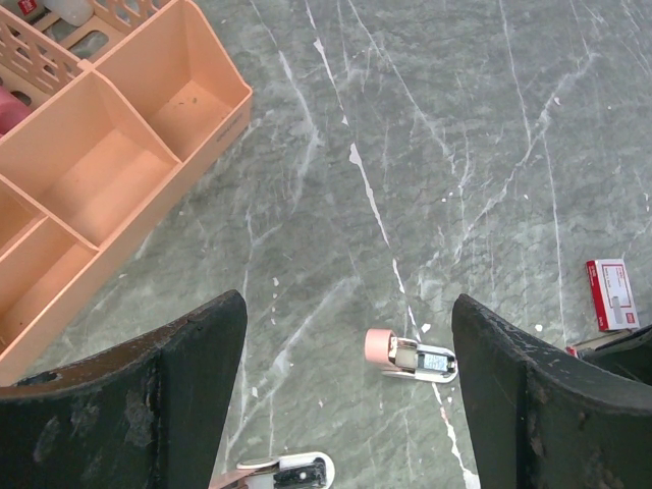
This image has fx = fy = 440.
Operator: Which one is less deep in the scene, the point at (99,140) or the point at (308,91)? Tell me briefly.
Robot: That's the point at (99,140).
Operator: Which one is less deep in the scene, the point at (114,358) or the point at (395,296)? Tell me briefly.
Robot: That's the point at (114,358).
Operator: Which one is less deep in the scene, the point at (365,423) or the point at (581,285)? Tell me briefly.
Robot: That's the point at (365,423).
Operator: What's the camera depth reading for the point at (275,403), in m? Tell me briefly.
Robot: 0.321 m.
